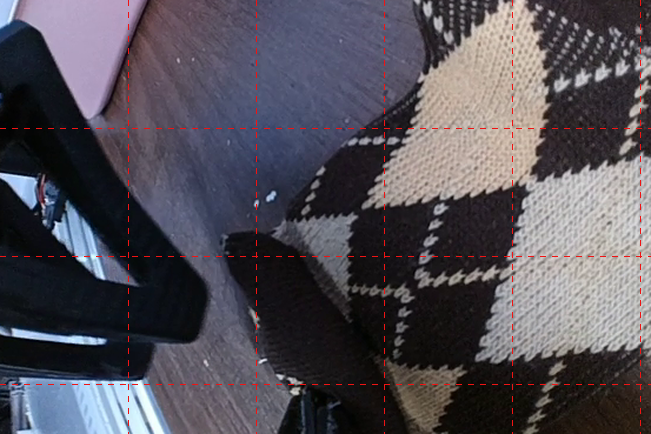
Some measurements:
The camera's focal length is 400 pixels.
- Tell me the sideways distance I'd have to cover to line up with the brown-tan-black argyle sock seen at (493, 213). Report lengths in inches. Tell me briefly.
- For the brown-tan-black argyle sock seen at (493, 213): 1.3 inches right.
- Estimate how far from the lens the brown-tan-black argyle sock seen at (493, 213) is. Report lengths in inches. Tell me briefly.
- 2.7 inches, roughly.
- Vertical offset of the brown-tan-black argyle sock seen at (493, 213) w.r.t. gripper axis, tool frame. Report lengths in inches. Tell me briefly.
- You need 2.2 inches up.
